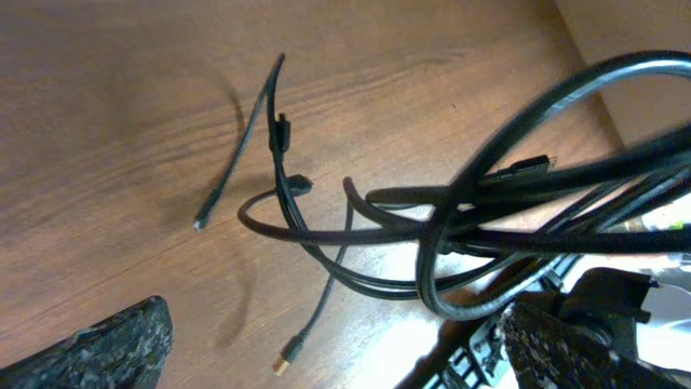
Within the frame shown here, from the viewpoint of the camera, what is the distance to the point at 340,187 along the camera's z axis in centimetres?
40.1

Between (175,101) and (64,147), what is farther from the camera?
(175,101)

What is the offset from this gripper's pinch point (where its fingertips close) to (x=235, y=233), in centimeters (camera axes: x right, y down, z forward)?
(-10.5, 0.3, 24.0)

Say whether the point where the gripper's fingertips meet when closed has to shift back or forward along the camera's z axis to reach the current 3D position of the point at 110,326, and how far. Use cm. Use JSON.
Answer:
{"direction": "back", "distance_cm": 2.2}

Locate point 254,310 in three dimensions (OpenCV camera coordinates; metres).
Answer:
(-0.087, 0.109, 0.330)

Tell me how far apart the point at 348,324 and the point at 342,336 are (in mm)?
13

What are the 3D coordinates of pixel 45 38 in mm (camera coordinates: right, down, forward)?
(-255, -133, 294)

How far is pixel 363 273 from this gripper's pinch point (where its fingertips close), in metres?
0.302

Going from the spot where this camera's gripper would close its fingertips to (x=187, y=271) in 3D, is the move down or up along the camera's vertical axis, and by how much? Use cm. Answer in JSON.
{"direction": "down", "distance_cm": 3.4}

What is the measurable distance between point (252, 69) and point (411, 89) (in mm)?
221

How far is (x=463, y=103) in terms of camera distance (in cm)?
53.3

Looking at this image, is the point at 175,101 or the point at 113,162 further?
the point at 175,101

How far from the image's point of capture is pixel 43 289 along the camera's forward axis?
26.1 centimetres

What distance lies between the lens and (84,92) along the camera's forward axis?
11.79 inches

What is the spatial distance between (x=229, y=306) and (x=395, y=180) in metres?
0.240

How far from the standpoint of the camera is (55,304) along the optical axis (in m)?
0.263

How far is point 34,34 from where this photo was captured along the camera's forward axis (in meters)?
0.291

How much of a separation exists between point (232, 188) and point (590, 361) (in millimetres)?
321

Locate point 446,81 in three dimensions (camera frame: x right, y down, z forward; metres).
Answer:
(0.150, -0.170, 0.524)

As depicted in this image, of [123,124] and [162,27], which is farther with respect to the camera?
[162,27]

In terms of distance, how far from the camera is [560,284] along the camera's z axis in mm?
499

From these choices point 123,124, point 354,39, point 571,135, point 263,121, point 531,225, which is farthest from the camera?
point 571,135

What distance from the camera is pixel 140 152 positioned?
0.311 meters

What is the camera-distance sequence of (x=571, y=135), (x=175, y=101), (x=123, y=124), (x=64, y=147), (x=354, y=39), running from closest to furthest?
(x=64, y=147), (x=123, y=124), (x=175, y=101), (x=354, y=39), (x=571, y=135)

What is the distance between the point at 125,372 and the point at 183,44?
1.150 ft

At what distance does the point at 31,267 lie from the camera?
0.261m

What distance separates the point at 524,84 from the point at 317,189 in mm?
463
